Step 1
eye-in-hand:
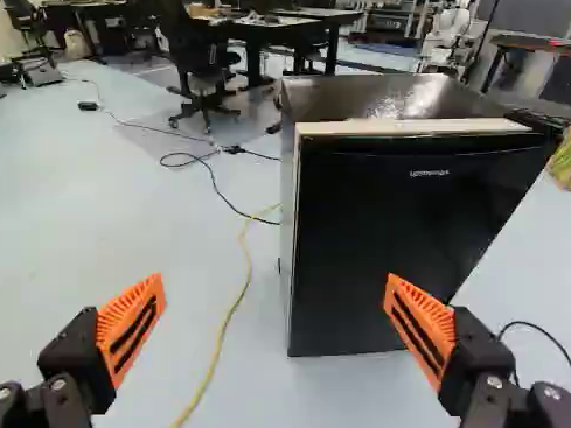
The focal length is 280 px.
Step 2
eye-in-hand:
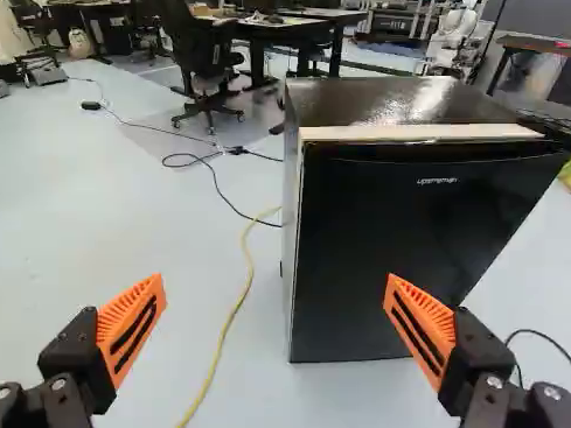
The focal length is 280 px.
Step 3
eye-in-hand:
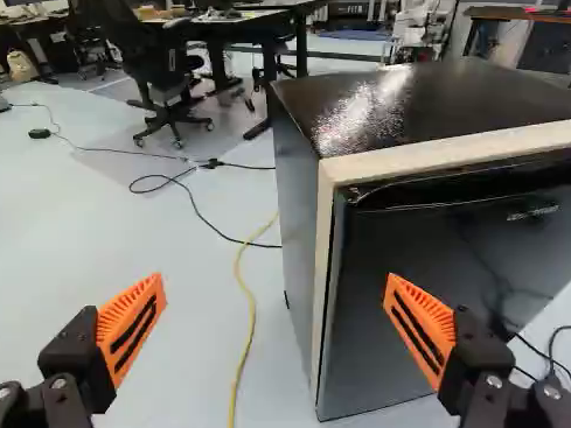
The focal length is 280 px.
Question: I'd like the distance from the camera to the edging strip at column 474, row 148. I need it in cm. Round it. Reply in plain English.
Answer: The camera is separated from the edging strip at column 474, row 148 by 33 cm.

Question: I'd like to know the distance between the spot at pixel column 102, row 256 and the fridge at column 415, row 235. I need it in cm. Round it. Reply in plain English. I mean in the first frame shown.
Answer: A string stretched from the spot at pixel column 102, row 256 to the fridge at column 415, row 235 would measure 135 cm.

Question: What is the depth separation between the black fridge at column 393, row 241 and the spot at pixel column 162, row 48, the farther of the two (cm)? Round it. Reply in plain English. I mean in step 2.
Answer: The extra depth of the spot at pixel column 162, row 48 over the black fridge at column 393, row 241 is 418 cm.

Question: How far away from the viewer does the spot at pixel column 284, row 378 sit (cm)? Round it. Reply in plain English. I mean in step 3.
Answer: The spot at pixel column 284, row 378 lies at roughly 87 cm from the camera.

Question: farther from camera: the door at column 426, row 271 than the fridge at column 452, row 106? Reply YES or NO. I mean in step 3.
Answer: NO

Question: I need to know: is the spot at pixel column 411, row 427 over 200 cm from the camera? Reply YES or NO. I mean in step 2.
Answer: NO

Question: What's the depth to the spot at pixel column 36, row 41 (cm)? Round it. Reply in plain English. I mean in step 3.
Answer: The depth at the spot at pixel column 36, row 41 is 415 cm.

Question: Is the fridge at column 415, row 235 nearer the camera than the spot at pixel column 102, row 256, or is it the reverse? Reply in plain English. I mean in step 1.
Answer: Weighing the fridge at column 415, row 235 against the spot at pixel column 102, row 256 for camera distance, the nearer is the fridge at column 415, row 235.

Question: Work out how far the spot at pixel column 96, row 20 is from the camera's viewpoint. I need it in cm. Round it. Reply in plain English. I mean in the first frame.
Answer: The camera sees the spot at pixel column 96, row 20 at a depth of 452 cm.

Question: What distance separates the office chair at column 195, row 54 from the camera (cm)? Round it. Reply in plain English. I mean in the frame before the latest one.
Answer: The camera is separated from the office chair at column 195, row 54 by 204 cm.

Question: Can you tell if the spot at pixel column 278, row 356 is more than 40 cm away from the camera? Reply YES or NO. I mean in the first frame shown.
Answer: YES

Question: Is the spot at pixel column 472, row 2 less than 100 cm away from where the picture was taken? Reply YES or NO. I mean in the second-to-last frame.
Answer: NO

